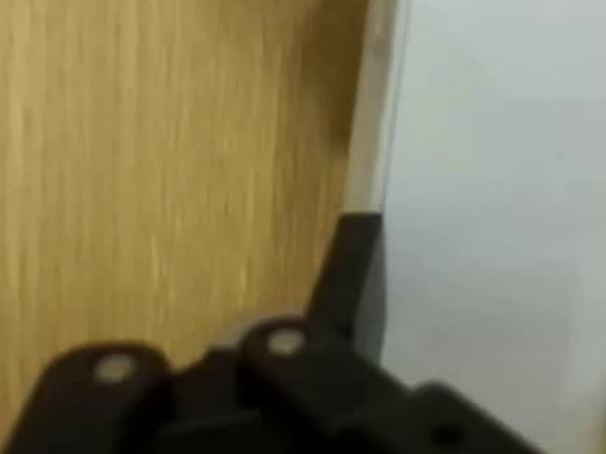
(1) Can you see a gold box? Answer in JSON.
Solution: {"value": false}
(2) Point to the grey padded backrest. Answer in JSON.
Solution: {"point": null}
